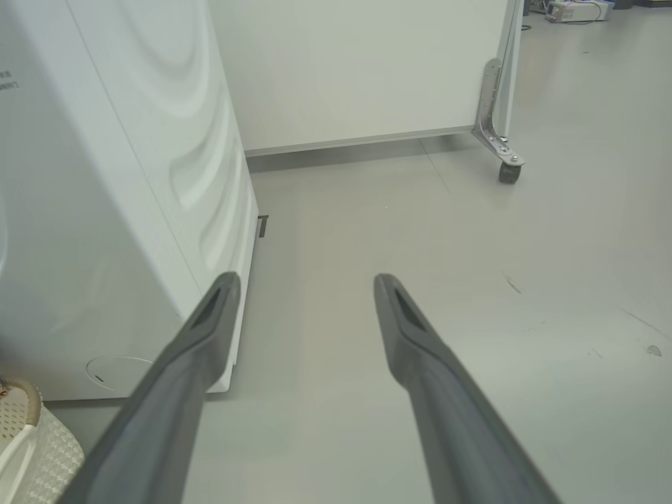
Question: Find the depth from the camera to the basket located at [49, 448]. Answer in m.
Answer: about 0.334 metres

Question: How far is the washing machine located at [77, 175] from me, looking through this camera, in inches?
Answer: about 8.9 inches

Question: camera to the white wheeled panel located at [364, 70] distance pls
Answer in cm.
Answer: about 79.6 centimetres

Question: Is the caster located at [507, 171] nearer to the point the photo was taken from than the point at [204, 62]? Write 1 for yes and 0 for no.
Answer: 0

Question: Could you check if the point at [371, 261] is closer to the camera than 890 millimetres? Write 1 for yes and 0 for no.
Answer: 1

